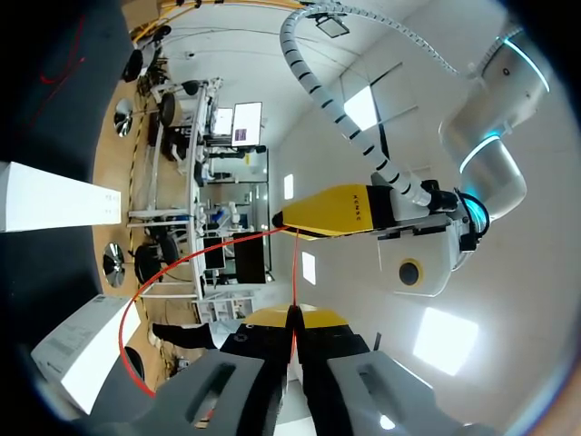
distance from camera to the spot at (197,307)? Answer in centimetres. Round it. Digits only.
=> 377
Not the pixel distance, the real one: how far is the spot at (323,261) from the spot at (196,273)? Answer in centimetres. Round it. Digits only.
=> 223
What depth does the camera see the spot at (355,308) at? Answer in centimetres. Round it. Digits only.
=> 239
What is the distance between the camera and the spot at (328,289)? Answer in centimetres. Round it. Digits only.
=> 314
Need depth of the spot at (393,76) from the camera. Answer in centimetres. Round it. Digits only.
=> 144
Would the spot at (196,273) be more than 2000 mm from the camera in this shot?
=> No
